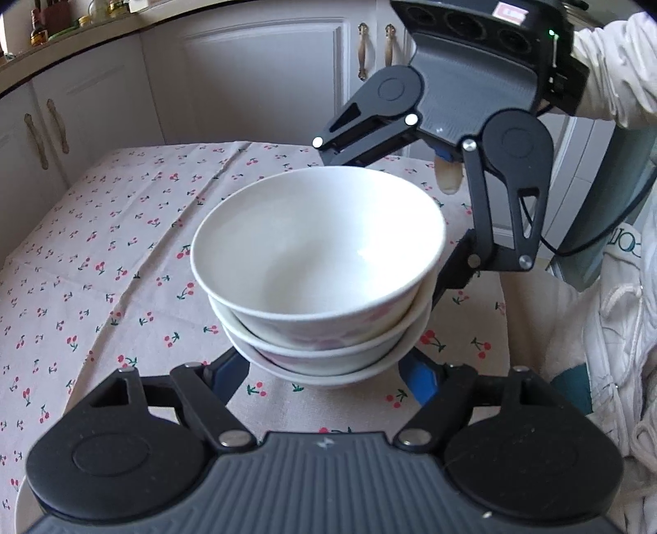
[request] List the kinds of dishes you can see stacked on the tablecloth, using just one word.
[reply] Bowls
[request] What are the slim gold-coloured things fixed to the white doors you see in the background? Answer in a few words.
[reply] Cabinet door handles
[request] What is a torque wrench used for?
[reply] A torque wrench is used to tighten a bolt or nut to a set torque.
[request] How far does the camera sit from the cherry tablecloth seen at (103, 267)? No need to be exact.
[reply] 25 cm.
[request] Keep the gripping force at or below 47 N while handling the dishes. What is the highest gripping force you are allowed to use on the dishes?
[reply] The highest gripping force I may use is 47 N.
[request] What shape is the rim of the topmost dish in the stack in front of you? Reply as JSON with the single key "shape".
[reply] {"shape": "round"}
